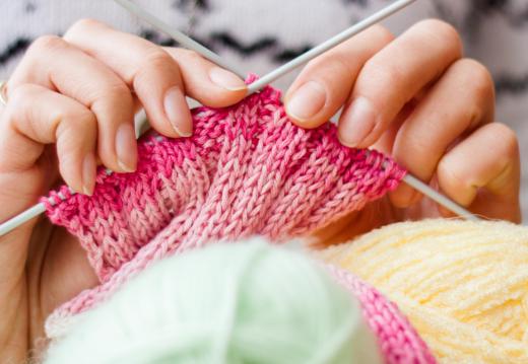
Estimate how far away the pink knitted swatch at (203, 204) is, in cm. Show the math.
Edges: (50, 316), (404, 172)
Real size ≈ 11.7 cm
Size in pixels = √((404 − 50)² + (316 − 172)²) = 382 px
Focal length ≈ 1270 px
Depth = focal length × real size / size in pixels = 1270 × 11.7 / 382 = 38.9 cm
